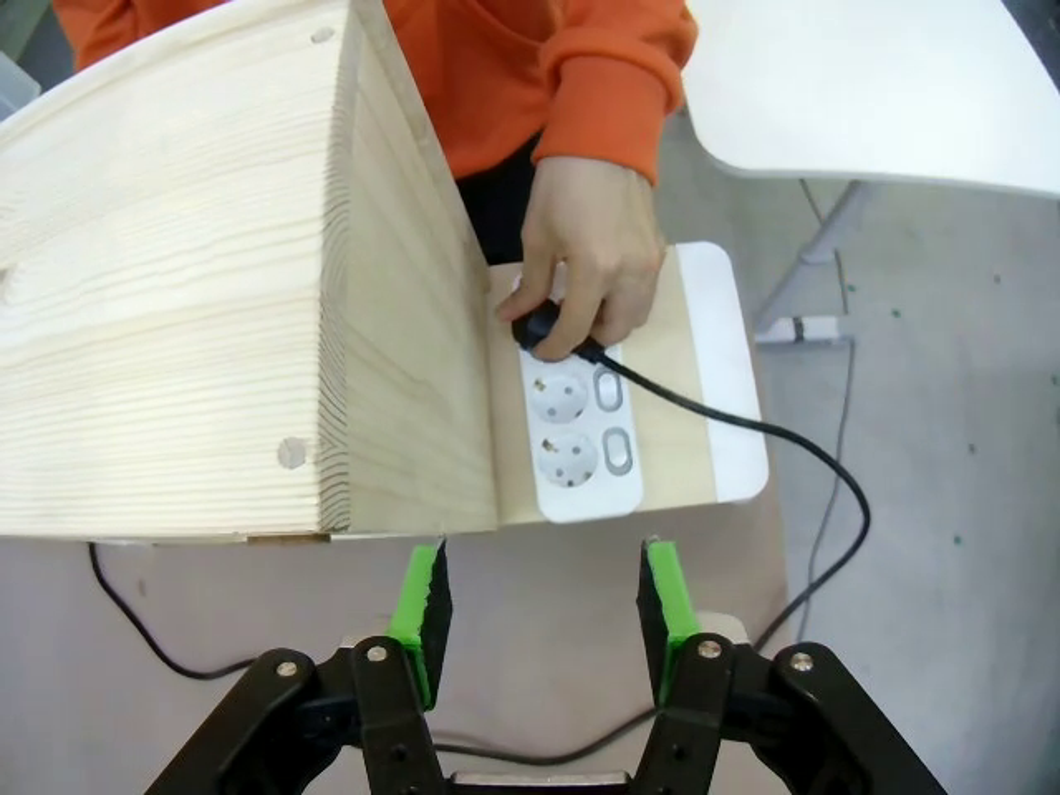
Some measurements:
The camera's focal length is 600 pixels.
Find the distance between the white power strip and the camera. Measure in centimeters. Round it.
approx. 39 cm
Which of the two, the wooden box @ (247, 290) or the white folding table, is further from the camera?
the white folding table
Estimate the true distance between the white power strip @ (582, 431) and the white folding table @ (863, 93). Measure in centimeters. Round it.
approx. 53 cm
